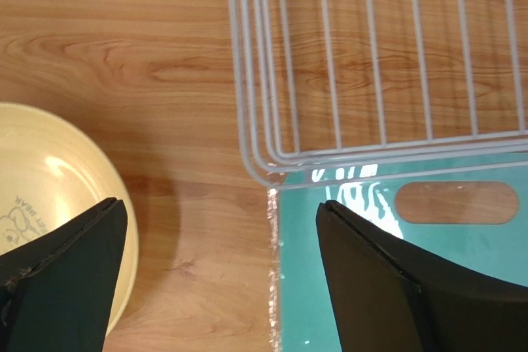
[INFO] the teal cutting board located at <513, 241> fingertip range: 258 millimetres
